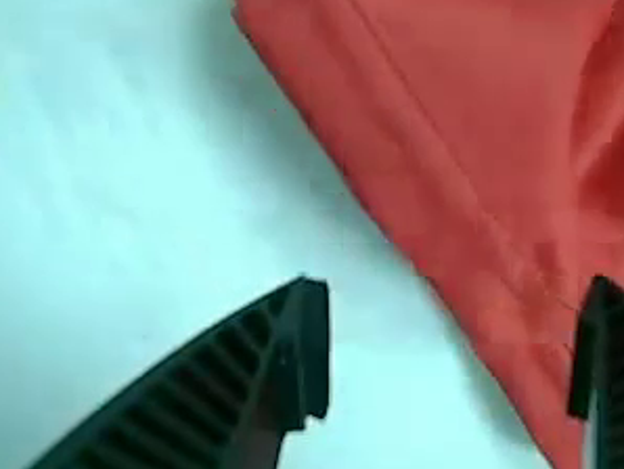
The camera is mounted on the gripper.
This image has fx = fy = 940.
**Report the point-to-point distance between the spot at pixel (28, 246) and the spot at pixel (109, 283). Answer in centimeters.**
Roughly 2.0 centimetres.

**Report the point-to-point distance between the spot at pixel (417, 386) and the spot at pixel (543, 403). Answer in centimeters.**
Roughly 3.1 centimetres.

**Report the point-to-point distance between the spot at pixel (591, 137) and the spot at pixel (266, 277). Answer in centimeters.**
Roughly 8.1 centimetres.

**Along the viewing direction, how far away is the spot at pixel (591, 137)? Answer in centimeters.**
Roughly 19.0 centimetres.

**What's the range from the camera to the spot at pixel (266, 277)? Answer in centimeters.**
Roughly 22.2 centimetres.

